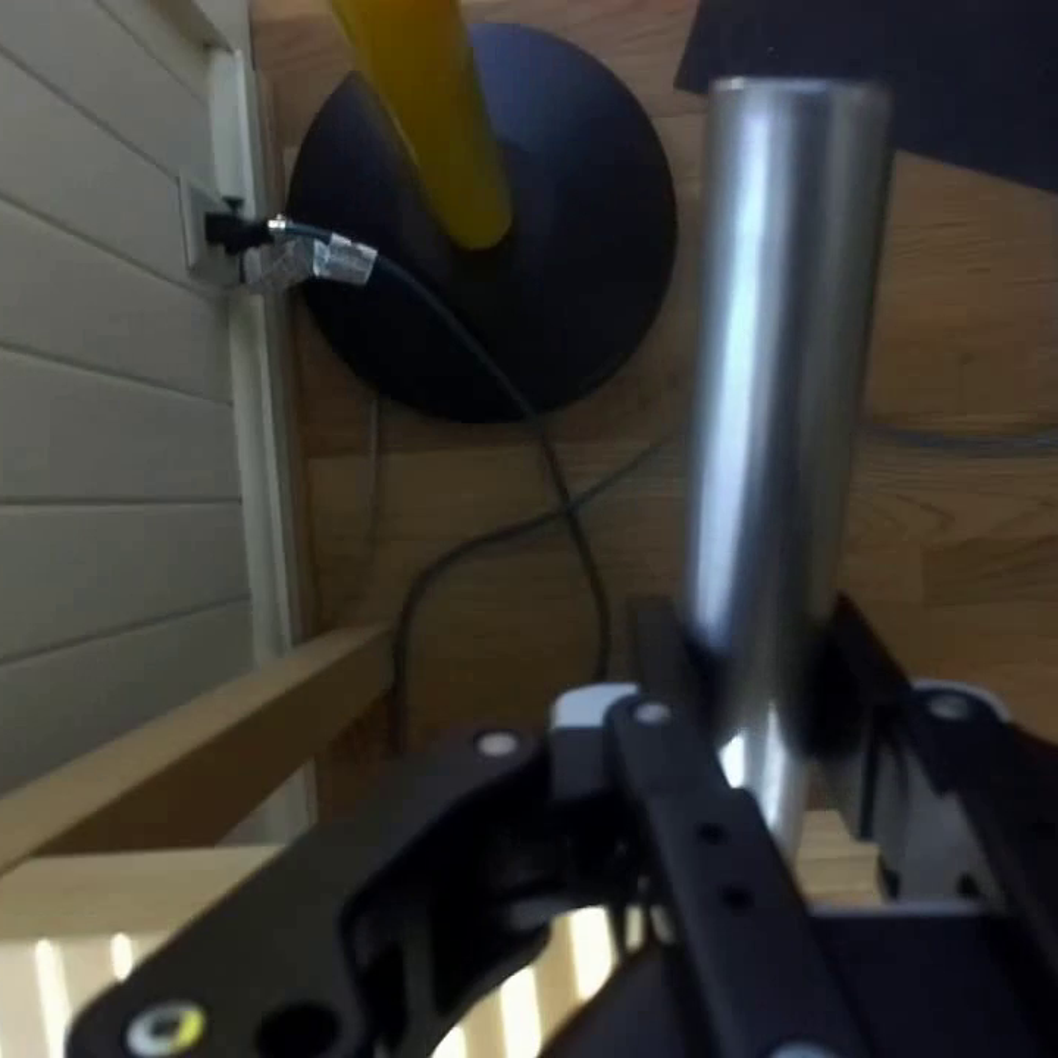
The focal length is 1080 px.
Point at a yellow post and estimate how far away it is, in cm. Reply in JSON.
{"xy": [409, 41], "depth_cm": 51.5}
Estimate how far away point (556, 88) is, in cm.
94.8
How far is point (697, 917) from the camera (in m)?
0.09
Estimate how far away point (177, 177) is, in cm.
84.5
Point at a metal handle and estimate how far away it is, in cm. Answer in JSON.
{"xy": [795, 130], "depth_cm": 12.9}
